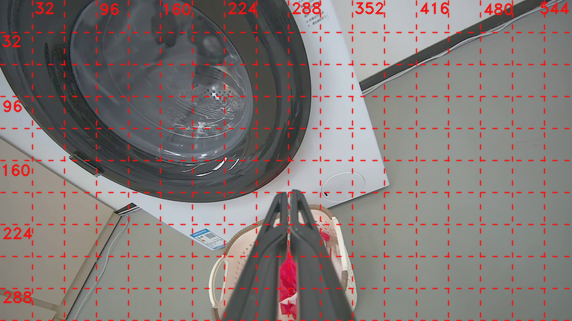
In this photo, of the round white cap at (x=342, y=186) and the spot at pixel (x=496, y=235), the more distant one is the round white cap at (x=342, y=186).
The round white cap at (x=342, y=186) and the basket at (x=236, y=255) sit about 33 cm from each other.
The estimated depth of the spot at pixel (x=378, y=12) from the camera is 78 cm.
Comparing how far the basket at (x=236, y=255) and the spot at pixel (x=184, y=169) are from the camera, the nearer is the spot at pixel (x=184, y=169).
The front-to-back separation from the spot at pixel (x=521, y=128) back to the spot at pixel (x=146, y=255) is 54 cm.
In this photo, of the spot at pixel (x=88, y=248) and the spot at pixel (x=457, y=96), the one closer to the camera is the spot at pixel (x=457, y=96).
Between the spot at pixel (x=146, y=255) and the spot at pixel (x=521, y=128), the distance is 144 cm.
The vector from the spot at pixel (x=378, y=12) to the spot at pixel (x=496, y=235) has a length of 82 cm.
